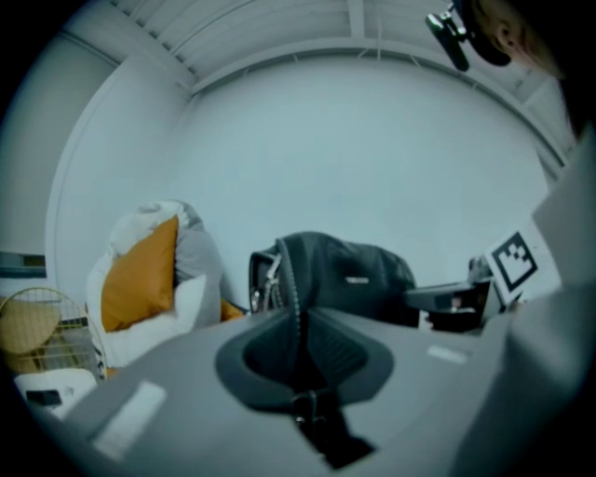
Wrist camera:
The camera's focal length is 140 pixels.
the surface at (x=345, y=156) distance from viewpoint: 62 centimetres
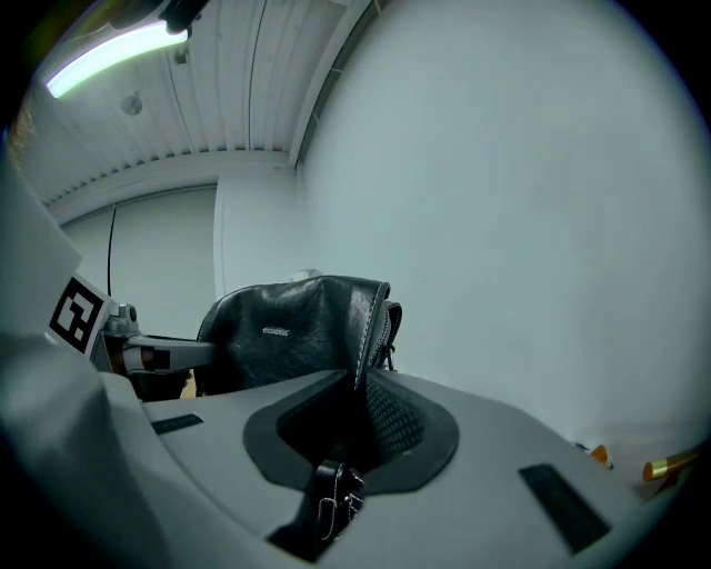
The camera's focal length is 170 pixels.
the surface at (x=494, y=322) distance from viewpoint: 32 centimetres
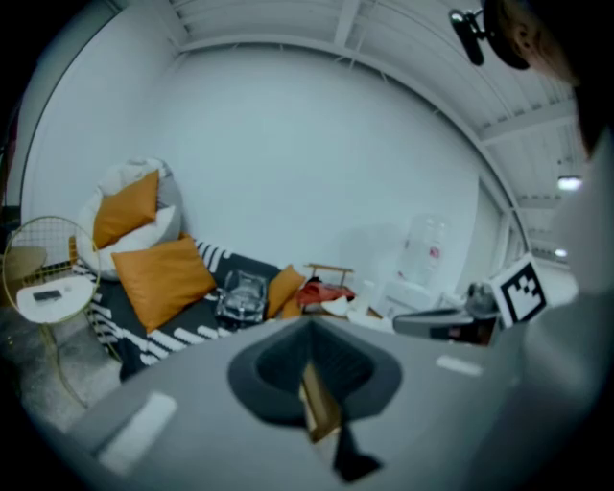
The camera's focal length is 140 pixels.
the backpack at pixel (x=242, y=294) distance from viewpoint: 72 centimetres
